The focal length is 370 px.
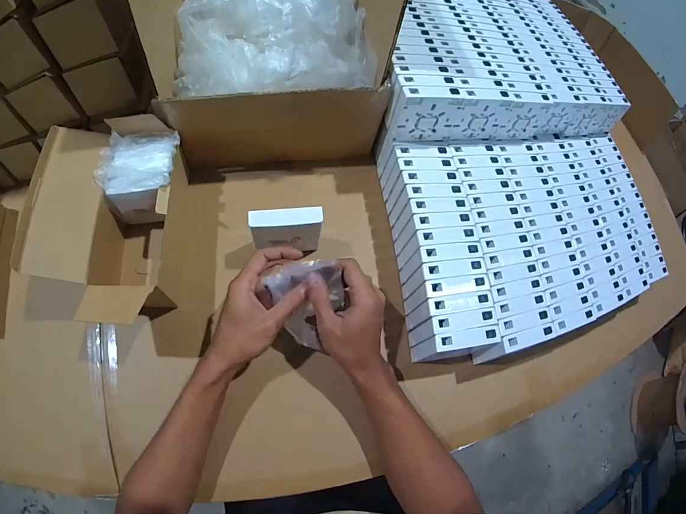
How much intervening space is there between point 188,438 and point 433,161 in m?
0.45

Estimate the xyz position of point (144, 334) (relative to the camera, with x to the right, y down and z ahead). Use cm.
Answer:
(-24.4, 10.4, 40.7)

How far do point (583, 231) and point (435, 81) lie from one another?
0.32 metres

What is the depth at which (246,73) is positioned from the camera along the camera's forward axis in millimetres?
423

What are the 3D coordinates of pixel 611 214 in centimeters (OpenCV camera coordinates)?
(46.1, -5.4, 50.0)

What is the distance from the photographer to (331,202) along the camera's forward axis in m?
0.52

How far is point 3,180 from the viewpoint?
1.214 ft

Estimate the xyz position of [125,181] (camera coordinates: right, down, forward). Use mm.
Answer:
(-250, -83, 365)

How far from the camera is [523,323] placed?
0.41 metres

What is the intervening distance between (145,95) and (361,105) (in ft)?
0.92

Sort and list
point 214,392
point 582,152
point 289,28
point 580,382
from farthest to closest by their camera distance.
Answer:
point 582,152, point 580,382, point 289,28, point 214,392

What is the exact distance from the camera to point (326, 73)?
462 millimetres

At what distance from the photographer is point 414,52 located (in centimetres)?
43.5

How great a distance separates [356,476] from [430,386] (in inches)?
5.74

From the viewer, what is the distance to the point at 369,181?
54.7cm

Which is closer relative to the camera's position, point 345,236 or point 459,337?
point 459,337

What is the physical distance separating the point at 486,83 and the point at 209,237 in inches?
17.12

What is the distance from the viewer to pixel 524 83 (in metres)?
0.46

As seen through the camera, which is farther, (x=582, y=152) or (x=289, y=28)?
(x=582, y=152)

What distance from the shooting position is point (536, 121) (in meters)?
0.49

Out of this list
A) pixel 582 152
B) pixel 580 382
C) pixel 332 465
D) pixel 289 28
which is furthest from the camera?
pixel 582 152

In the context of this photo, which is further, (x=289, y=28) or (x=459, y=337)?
(x=289, y=28)

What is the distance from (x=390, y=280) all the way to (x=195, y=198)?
0.29 m
